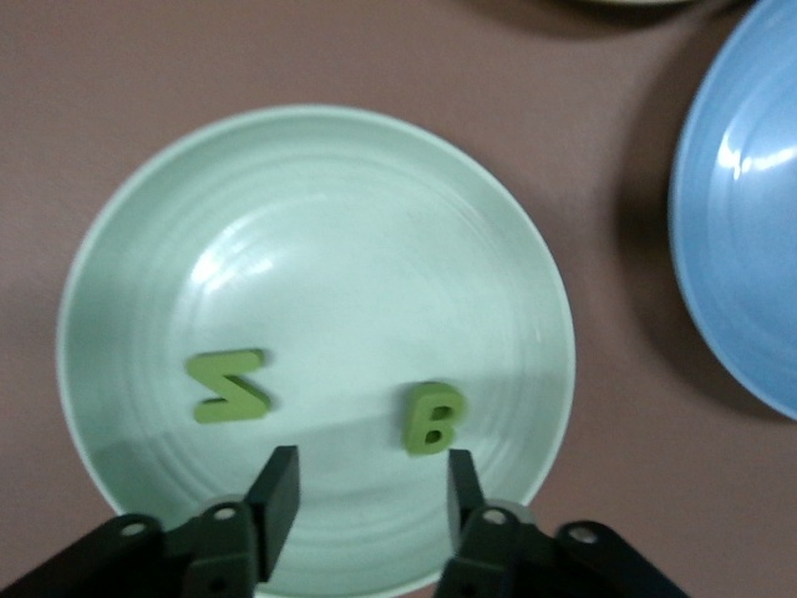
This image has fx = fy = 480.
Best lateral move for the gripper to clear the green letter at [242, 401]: right.
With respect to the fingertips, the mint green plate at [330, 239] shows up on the left side of the frame.
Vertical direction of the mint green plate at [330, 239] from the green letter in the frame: up
